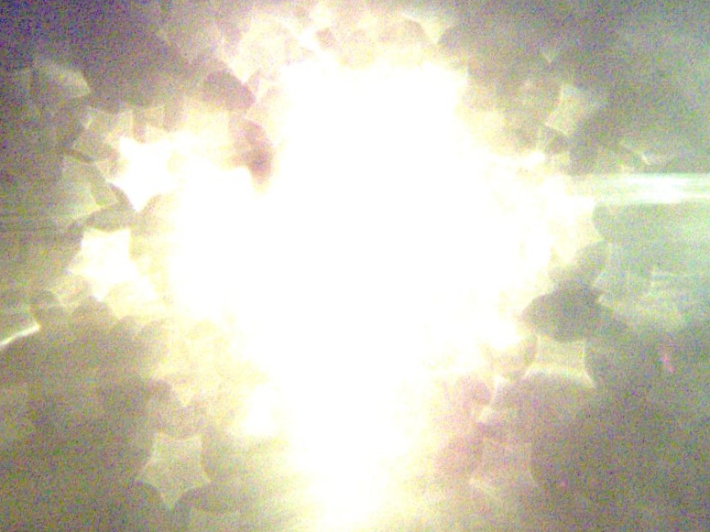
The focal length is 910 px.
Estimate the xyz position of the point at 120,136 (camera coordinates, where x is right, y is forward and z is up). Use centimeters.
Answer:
(-451, 1707, 237)

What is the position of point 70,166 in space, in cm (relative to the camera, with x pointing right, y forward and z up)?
(-577, 1800, 193)

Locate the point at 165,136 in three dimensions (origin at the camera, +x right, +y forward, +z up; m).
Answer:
(-3.61, 16.95, 2.34)

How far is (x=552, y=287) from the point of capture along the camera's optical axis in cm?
1040

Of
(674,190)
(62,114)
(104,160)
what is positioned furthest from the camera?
(674,190)

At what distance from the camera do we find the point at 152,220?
43.9 feet

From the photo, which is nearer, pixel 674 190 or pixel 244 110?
pixel 244 110

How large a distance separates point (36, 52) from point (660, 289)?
11.7 m

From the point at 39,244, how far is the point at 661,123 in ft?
81.2

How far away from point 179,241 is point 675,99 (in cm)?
2224

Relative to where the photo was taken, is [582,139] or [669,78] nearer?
[582,139]

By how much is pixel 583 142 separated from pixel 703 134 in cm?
733

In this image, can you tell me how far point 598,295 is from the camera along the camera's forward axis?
10.00 m

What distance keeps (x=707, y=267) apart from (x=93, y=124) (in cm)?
1071

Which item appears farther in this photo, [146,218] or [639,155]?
[639,155]

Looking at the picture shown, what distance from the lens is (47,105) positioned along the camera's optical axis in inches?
645

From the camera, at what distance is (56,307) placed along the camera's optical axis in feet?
29.6

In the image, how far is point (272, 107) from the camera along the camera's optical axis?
807 inches

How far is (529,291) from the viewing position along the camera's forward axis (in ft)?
33.3

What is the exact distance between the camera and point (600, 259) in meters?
13.3

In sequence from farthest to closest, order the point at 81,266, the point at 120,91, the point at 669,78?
the point at 669,78
the point at 120,91
the point at 81,266

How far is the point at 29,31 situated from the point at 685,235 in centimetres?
1281

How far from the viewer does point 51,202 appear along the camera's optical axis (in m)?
12.3
